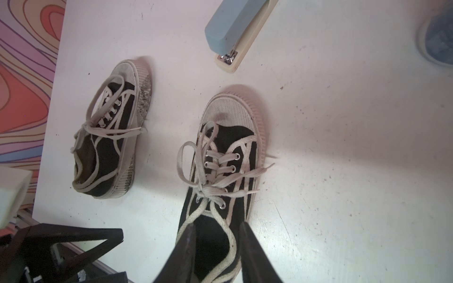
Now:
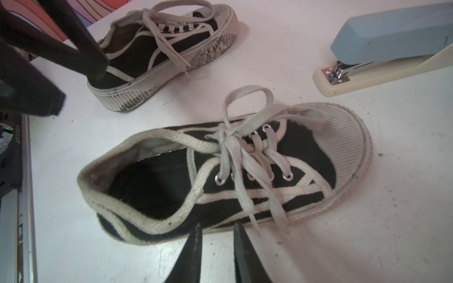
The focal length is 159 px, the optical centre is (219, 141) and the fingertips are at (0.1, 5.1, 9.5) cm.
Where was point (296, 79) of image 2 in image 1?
[209, 74]
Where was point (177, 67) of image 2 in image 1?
[133, 135]
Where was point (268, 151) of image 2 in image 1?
[219, 161]
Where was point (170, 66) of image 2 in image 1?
[129, 139]
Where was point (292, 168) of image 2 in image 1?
[234, 152]
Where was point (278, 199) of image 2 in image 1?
[246, 171]
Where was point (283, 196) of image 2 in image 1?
[246, 165]
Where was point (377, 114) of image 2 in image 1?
[266, 60]
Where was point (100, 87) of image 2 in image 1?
[103, 192]
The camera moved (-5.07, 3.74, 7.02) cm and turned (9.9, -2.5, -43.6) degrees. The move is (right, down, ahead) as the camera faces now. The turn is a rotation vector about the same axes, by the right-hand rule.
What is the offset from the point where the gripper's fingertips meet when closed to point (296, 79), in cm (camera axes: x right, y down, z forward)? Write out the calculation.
In image 1: (209, 74)
Lens distortion: small, but non-square pixels can throw off triangulation
Depth ≈ 21.5 cm
Right of the camera ≈ 10.5 cm
Down from the camera ≈ -7.8 cm
From the fingertips = (right, down, depth) − fingertips = (10.5, -7.8, 21.5) − (0.1, 5.1, 9.5) = (10.4, -12.9, 12.0) cm
Would closing now pinch that exact spot? no
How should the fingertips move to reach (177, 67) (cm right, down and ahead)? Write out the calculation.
In image 1: (133, 135)
Lens distortion: small, but non-square pixels can throw off triangulation
Depth ≈ 23.2 cm
Right of the camera ≈ -6.1 cm
Down from the camera ≈ -10.1 cm
From the fingertips = (right, down, depth) − fingertips = (-6.1, -10.1, 23.2) − (0.1, 5.1, 9.5) = (-6.2, -15.2, 13.7) cm
Would closing now pinch that exact spot? no
